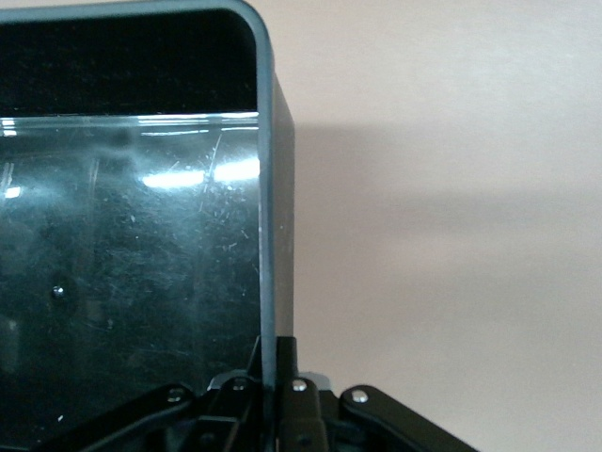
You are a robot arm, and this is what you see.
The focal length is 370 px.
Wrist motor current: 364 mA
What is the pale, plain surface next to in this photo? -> The pale surface is next to a dark, box-like object with a rounded corner.
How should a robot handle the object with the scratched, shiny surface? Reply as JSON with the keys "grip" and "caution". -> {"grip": "hold it gently but firmly by its rim or side wall", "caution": "avoid scraping the shiny surface"}
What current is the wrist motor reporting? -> 364 mA
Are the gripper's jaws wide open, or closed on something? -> The gripper's jaws are closed around the edge of the dark object.
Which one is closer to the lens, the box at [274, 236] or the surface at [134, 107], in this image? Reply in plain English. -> The box at [274, 236] is in front.
